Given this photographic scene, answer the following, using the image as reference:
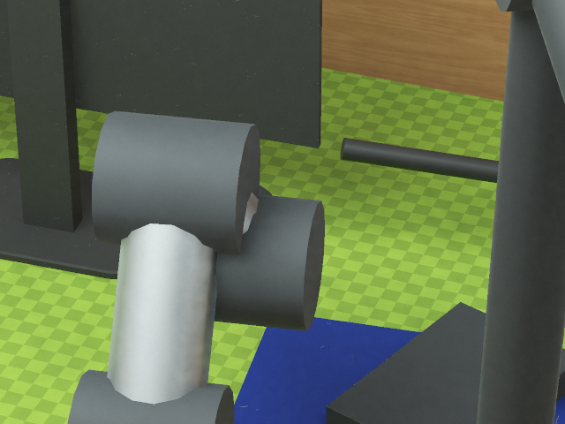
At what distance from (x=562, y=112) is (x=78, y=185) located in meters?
0.99

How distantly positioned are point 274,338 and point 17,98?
0.35m

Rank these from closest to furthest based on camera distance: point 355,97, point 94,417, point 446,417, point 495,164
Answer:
point 94,417 < point 446,417 < point 495,164 < point 355,97

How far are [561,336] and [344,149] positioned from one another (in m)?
0.71

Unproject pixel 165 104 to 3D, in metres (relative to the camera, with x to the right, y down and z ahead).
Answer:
(-0.115, -0.105, 2.268)

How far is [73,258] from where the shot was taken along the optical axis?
2.32m

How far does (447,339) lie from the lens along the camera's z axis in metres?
2.17

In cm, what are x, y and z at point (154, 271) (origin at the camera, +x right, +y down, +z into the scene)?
(-9.8, 4.6, 176.8)

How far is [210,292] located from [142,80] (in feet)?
1.70

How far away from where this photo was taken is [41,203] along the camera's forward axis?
2.35m

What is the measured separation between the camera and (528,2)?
4.496 feet

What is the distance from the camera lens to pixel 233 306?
71.17 inches

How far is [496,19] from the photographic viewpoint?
8.333ft

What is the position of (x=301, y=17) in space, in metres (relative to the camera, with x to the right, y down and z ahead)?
(0.018, -0.182, 2.167)

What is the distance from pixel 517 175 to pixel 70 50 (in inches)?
34.61

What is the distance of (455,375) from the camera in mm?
2121

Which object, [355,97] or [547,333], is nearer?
[547,333]

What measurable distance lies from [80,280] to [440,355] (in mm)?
387

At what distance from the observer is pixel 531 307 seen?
5.009 feet

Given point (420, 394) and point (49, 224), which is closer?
point (420, 394)

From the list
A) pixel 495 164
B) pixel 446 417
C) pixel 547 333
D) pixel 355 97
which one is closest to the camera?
pixel 547 333

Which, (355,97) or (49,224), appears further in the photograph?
(355,97)

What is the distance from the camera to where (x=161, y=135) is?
177.0 cm
